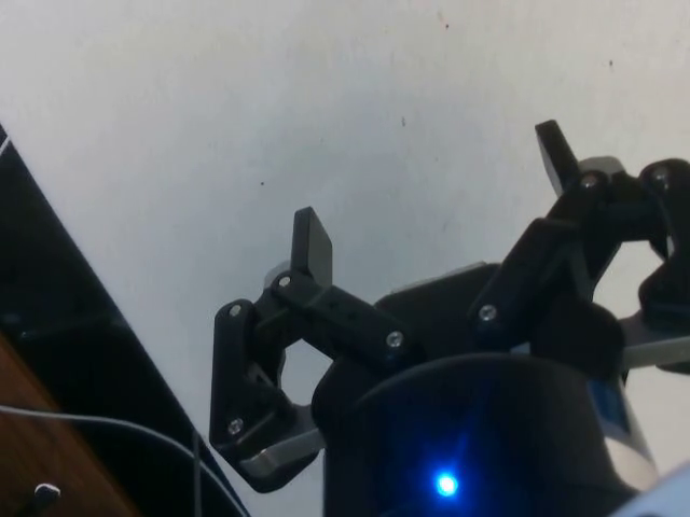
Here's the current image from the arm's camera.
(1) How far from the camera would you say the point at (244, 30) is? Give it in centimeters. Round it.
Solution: Close to 41 centimeters.
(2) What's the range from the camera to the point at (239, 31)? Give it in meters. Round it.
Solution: Somewhere near 0.41 meters.
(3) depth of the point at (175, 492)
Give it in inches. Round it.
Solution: It's 36 inches away.
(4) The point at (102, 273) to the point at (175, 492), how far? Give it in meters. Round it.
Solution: Around 0.48 meters, point to point.
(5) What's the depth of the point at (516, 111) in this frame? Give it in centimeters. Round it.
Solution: I'd say 41 centimeters.
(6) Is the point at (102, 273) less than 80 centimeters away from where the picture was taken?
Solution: Yes
